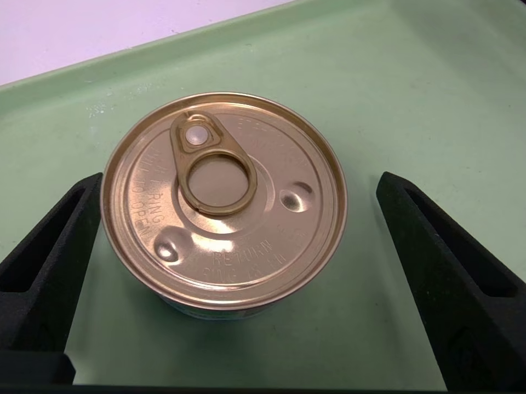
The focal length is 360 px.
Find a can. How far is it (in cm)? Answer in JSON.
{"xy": [223, 203], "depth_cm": 9.8}
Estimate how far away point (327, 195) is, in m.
0.097
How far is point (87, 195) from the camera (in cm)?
10.2
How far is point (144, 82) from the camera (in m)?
0.163
